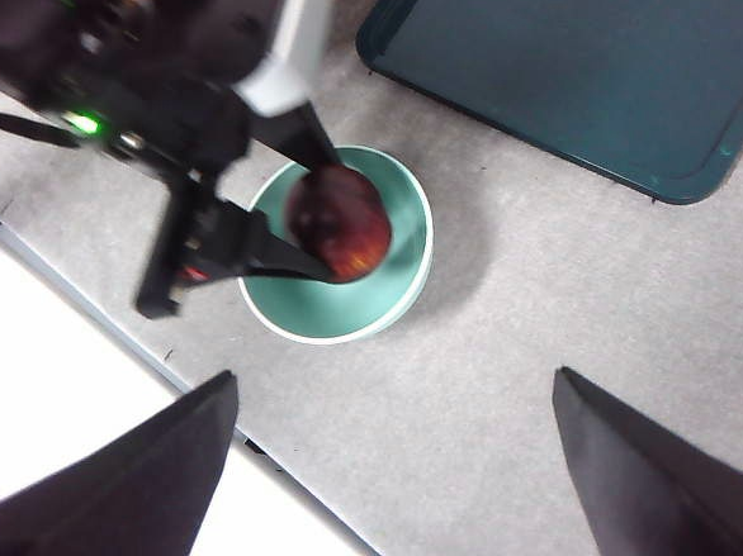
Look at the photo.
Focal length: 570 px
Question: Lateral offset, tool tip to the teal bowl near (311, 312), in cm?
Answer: Around 5.3 centimeters left.

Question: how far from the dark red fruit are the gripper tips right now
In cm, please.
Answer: 17.4 centimeters away.

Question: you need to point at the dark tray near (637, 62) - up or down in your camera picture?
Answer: Up, in the image.

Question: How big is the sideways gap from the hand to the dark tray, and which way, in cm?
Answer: Around 15.2 centimeters right.

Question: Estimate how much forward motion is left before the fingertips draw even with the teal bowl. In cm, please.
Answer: I'd say 21.4 centimeters.

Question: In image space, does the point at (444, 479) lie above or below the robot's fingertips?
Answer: The point at (444, 479) appears below the robot's fingertips in the camera image.

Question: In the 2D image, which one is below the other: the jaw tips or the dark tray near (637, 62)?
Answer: In the 2D image, the jaw tips are below the dark tray near (637, 62).

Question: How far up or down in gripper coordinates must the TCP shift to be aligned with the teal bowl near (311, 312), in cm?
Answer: Move 9.3 centimeters down.

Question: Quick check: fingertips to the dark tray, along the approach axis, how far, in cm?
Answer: About 27.7 centimeters along the axis.

